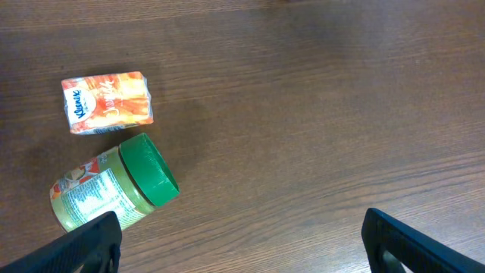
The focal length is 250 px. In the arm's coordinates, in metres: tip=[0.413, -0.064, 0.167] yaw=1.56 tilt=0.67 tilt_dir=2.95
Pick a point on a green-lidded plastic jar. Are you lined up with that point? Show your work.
Green-lidded plastic jar: pixel (114, 186)
Spot straight below the gripper: (217, 200)
Gap right in the picture ≈ -0.083 m
Gap up in the picture ≈ 0.014 m
Picture right, in the arm's axes = (cos(yaw), sin(yaw)) = (cos(1.56), sin(1.56)) = (0.011, 1.000)
Picture up, in the arm's axes = (-sin(yaw), cos(yaw)) = (-1.000, 0.011)
Move = gap right × picture right + gap up × picture up = -0.083 × (0.011, 1.000) + 0.014 × (-1.000, 0.011) = (-0.015, -0.083) m
New position = tip + move = (0.413, -0.064) + (-0.015, -0.083) = (0.398, -0.147) m
Distance to move = √((-0.015)² + (-0.083)²) = 0.084 m
Lined up (within 0.02 m)? 0.084 ≥ 0.02, so no
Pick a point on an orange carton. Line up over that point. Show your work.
Orange carton: pixel (106, 102)
Spot straight below the gripper: (217, 200)
Gap right in the picture ≈ -0.112 m
Gap up in the picture ≈ 0.093 m
Picture right, in the arm's axes = (cos(yaw), sin(yaw)) = (cos(1.56), sin(1.56)) = (0.011, 1.000)
Picture up, in the arm's axes = (-sin(yaw), cos(yaw)) = (-1.000, 0.011)
Move = gap right × picture right + gap up × picture up = -0.112 × (0.011, 1.000) + 0.093 × (-1.000, 0.011) = (-0.094, -0.111) m
New position = tip + move = (0.413, -0.064) + (-0.094, -0.111) = (0.319, -0.175) m
Distance to move = √((-0.094)² + (-0.111)²) = 0.145 m
Lined up before the move (within 0.02 m)? 0.145 ≥ 0.02, so no
